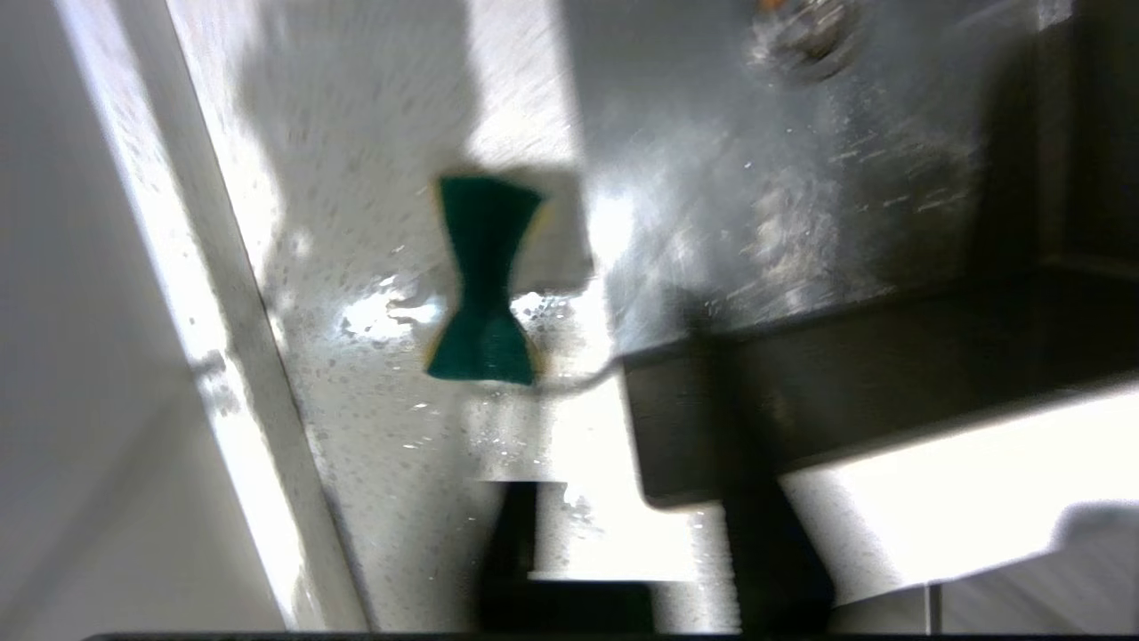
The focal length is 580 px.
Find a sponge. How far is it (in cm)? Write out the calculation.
Pixel: (488, 206)
Edges: (480, 379), (494, 178)
Size in the image = sqrt((494 - 480)^2 + (379 - 178)^2) = 201 px
True size ≈ 9.4 cm
Distance from the camera = focal length * true size / size in the image = 580 * 9.4 / 201 = 27.1 cm
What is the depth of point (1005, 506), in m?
0.354
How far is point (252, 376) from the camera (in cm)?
24.7
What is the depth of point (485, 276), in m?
0.272
